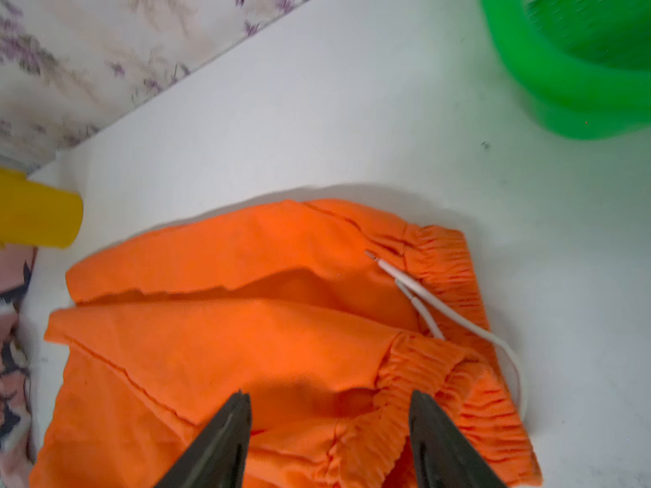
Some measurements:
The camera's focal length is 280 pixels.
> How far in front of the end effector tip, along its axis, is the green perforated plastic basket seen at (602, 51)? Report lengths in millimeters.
157 millimeters forward.
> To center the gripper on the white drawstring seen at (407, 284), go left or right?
Should be right.
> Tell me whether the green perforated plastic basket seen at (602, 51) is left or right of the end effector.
Right, I think.
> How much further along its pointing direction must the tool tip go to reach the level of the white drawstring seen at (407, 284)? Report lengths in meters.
0.101 meters.
